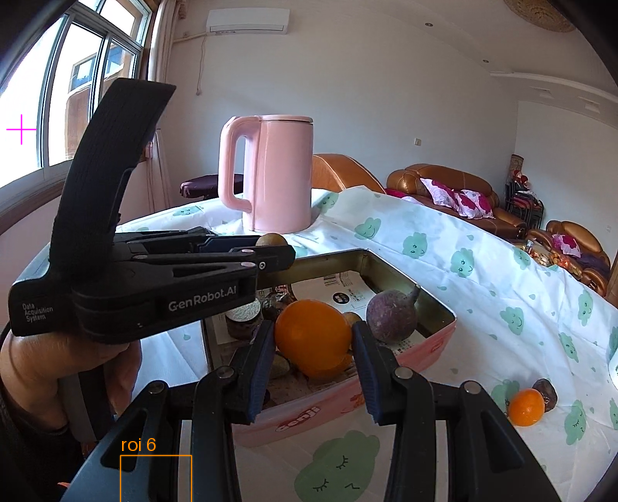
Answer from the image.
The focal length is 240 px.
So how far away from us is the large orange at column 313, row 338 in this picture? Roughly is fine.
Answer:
About 10 centimetres from the camera.
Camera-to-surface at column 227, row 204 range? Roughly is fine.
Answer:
It's 37 centimetres away.
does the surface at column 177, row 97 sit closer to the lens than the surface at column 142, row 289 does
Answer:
no
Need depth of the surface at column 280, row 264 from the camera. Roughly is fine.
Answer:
16 centimetres from the camera.
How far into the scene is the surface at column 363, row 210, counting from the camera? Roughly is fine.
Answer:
46 centimetres or so.
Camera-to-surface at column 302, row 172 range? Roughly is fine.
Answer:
About 40 centimetres.
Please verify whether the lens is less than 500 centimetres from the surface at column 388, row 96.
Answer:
yes
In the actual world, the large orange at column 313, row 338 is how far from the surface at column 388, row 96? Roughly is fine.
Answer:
It comes to 295 centimetres.
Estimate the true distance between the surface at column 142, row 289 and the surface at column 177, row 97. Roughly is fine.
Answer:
Around 254 centimetres.
